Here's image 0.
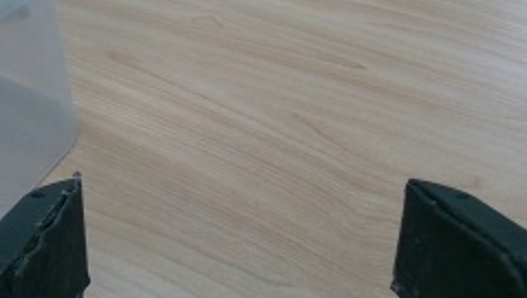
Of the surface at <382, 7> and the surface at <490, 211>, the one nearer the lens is the surface at <490, 211>.
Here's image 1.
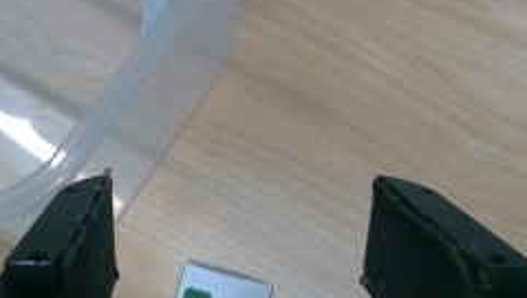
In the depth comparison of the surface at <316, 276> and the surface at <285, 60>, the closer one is the surface at <316, 276>.
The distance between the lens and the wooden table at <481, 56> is 12.3 inches.
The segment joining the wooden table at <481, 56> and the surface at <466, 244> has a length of 10.4 inches.
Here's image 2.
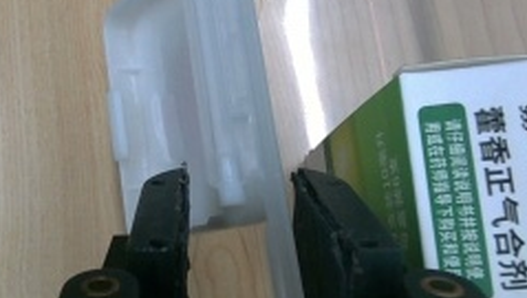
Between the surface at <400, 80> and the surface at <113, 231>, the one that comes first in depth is the surface at <400, 80>.
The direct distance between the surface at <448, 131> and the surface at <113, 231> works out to 5.1 inches.
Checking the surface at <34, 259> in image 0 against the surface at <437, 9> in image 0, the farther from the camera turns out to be the surface at <437, 9> in image 0.
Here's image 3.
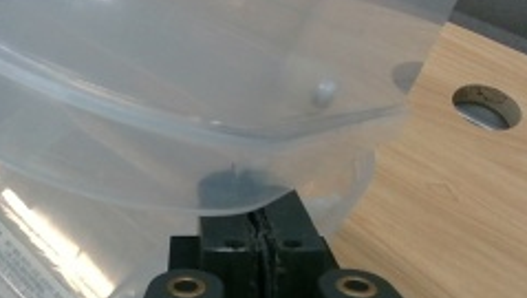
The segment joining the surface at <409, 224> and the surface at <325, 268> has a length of 9.6 inches.
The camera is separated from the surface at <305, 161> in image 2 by 7.4 inches.
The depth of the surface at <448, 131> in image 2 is 3.8 inches.
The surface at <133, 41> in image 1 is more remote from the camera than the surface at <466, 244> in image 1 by 8.3 inches.
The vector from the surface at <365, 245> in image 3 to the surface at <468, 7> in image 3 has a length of 59.4 inches.
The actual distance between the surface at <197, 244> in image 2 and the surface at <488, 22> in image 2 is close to 5.7 inches.
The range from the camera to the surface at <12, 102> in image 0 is 7.2 inches.
